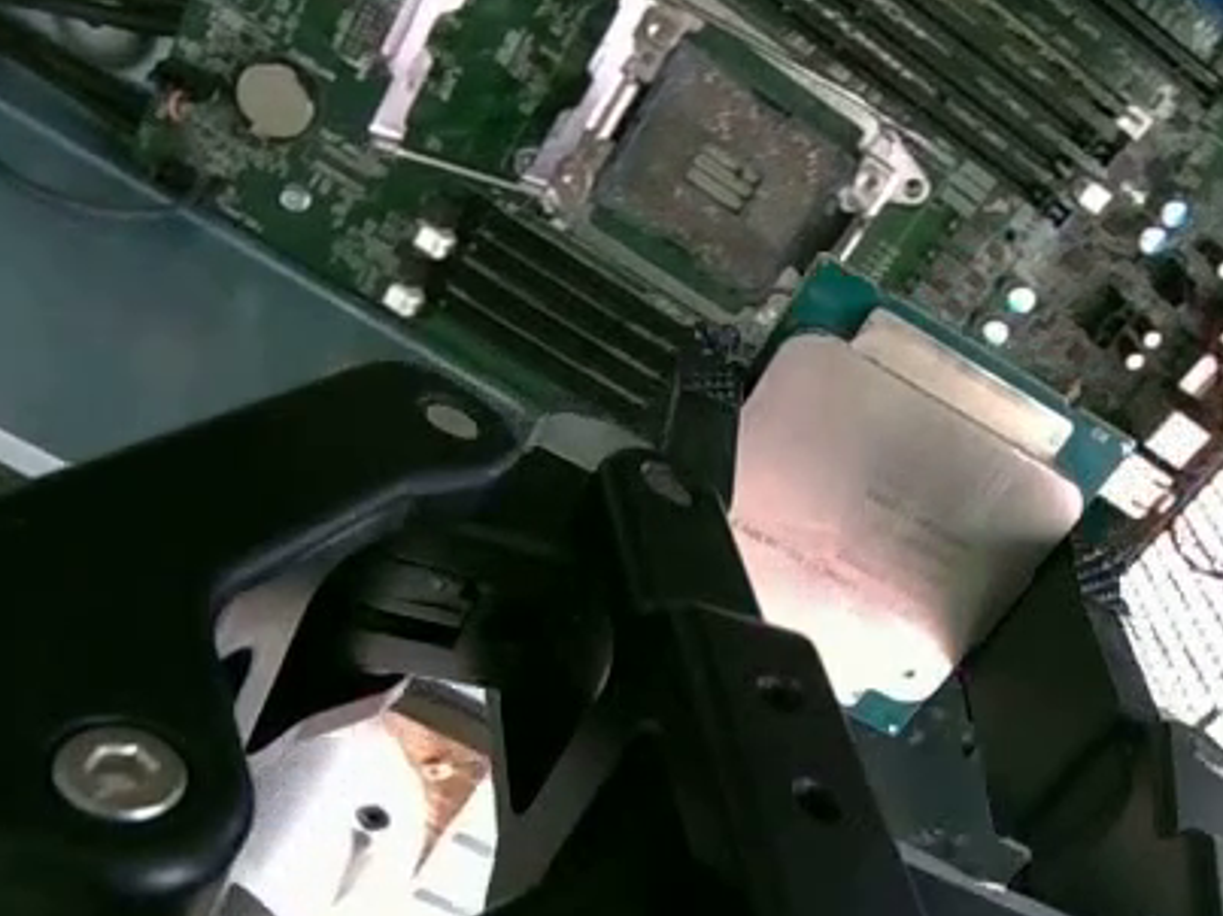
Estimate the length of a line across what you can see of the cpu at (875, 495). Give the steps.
Actual span: about 4.2 cm
Edges: (750, 394), (1009, 604)
Apparent span = sqrt((1009 - 750)^2 + (604 - 394)^2) = 333 px
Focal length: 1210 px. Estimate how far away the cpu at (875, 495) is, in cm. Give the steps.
Distance = focal length * actual span / apparent span = 1210 * 4.2 / 333 = 15.3 cm
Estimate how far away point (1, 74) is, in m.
0.333
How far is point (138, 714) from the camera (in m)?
0.066
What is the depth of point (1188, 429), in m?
0.357
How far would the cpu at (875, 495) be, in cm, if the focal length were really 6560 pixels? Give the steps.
Distance = focal length * actual span / apparent span = 6560 * 4.2 / 333 = 82.7 cm
